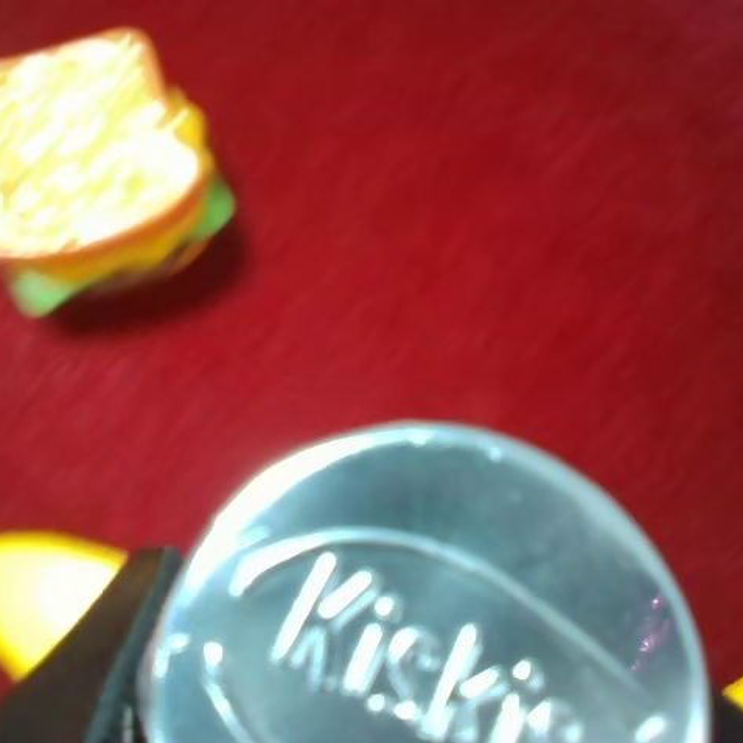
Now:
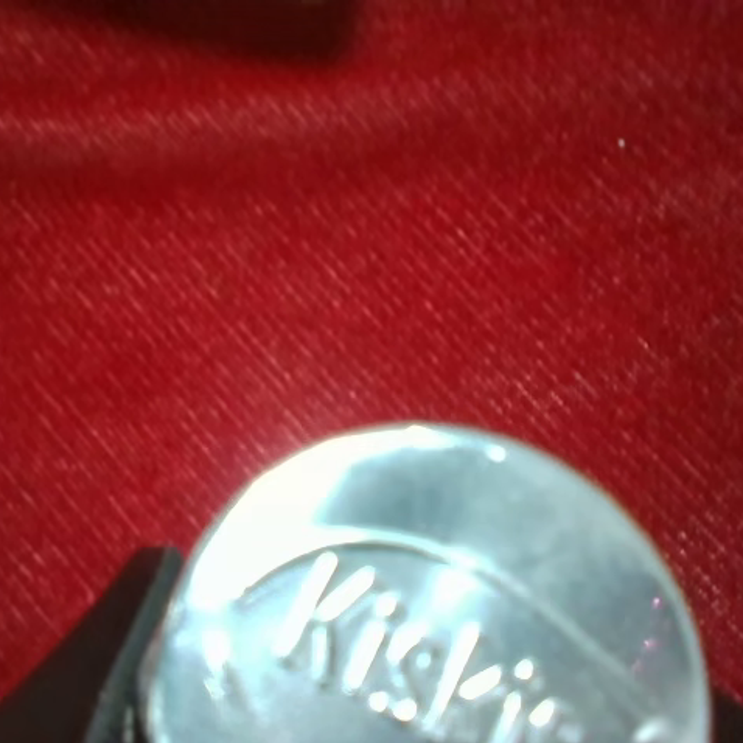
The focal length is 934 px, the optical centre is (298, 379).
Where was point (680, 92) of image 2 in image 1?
out of view
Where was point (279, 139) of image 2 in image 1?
out of view
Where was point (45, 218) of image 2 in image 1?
out of view
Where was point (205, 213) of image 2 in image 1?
out of view
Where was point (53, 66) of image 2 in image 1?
out of view
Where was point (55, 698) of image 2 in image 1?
on the gripper
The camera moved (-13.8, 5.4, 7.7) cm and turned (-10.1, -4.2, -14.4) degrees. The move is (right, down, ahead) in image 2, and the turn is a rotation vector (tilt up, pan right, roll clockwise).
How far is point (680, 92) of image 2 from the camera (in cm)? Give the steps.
In image 1: out of view, so can't triangulate
Depth ≈ 13.7 cm
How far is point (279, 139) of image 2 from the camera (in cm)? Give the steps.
In image 1: out of view, so can't triangulate
Depth ≈ 14.0 cm
